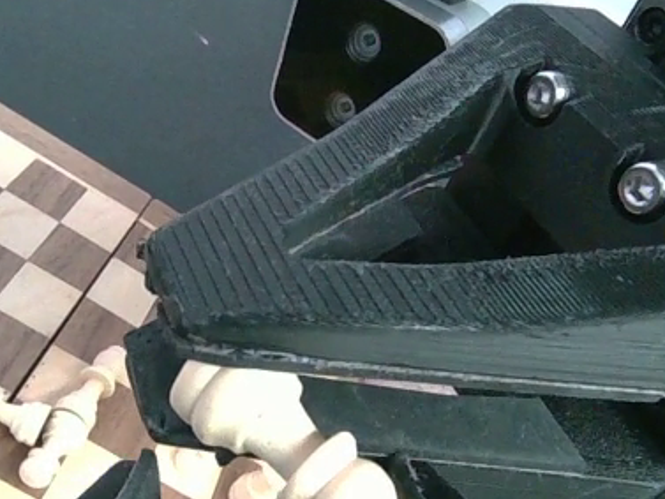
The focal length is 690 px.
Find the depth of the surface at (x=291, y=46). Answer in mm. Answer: about 170 millimetres
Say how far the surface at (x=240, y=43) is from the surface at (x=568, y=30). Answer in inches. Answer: about 20.6 inches
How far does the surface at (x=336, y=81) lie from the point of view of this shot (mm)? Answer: about 167 millimetres
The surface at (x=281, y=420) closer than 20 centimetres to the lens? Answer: yep
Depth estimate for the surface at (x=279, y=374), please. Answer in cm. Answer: about 8.2 centimetres
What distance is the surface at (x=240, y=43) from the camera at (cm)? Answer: about 59.7 centimetres
